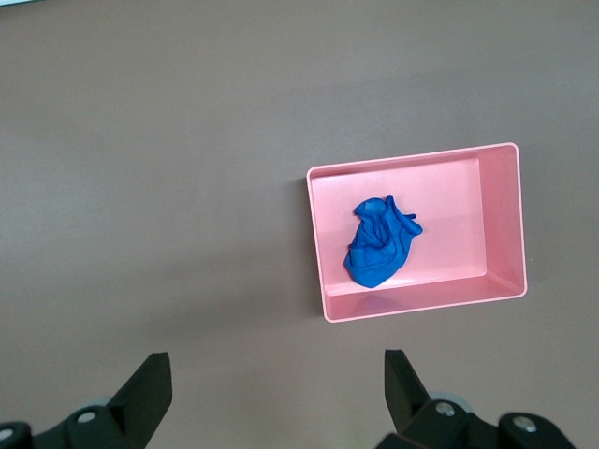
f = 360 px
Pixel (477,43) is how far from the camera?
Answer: 60.9 cm.
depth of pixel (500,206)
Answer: 59.1 cm.
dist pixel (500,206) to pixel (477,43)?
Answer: 27.9 cm.
